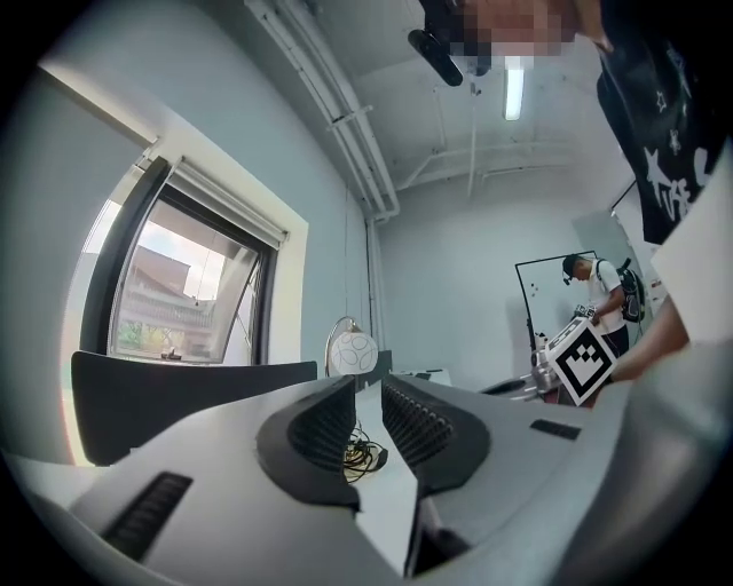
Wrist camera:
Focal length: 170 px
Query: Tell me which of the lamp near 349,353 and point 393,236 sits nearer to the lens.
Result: the lamp near 349,353
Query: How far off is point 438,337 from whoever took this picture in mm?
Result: approximately 1871 millimetres
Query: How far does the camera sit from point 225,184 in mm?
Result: approximately 600 millimetres
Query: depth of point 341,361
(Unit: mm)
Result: approximately 427 millimetres
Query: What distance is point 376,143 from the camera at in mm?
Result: approximately 1294 millimetres
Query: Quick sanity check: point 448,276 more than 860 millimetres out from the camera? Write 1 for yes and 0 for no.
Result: 1
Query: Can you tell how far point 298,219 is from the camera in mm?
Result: approximately 912 millimetres
